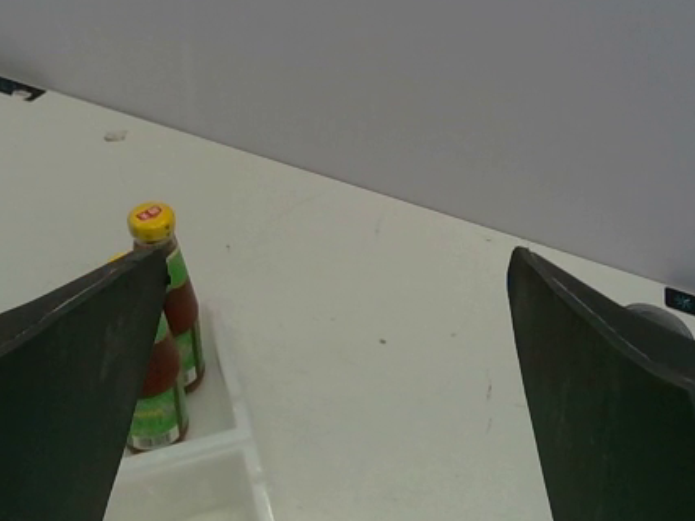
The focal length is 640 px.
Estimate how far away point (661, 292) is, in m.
0.728
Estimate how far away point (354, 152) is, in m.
0.795
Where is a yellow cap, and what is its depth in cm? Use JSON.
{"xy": [153, 220], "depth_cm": 45.9}
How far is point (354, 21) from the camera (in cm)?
69.6
